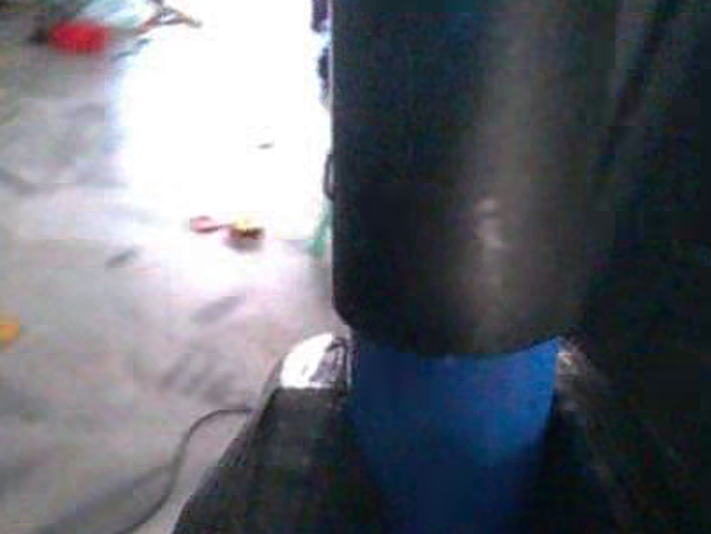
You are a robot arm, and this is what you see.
**Tell me the distance from the viewpoint to the surface at (433, 456). Reply in plain English.**
I'd say 67 mm.

**Can you tell how far the surface at (688, 321) is from the camera? Reply in plain English.**
801 mm.

**Distance of the surface at (499, 369) from the lens? Reply in plain English.**
The camera is 63 mm from the surface at (499, 369).

